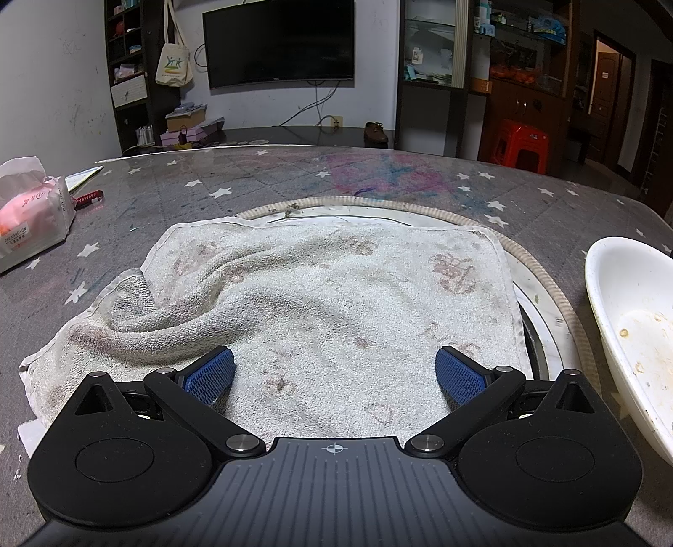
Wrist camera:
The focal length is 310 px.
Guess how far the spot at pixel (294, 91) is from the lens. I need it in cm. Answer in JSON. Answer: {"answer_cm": 180.4}
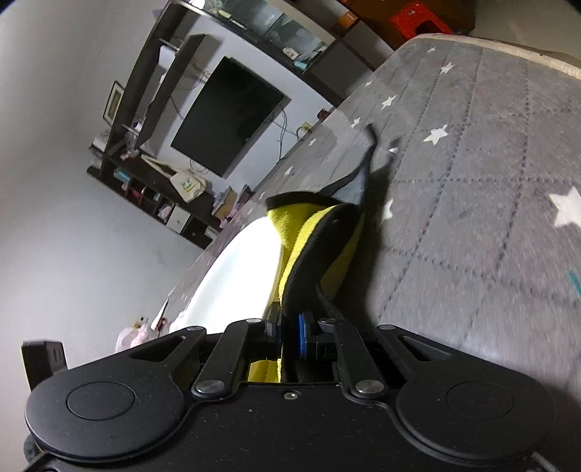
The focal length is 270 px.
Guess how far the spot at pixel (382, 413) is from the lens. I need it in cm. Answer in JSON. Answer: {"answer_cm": 4.6}
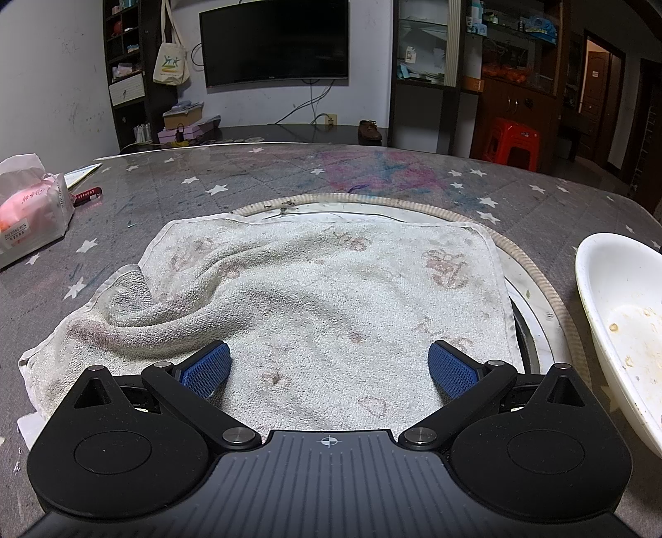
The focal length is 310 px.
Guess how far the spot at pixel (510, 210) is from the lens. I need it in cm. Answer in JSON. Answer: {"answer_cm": 27.9}
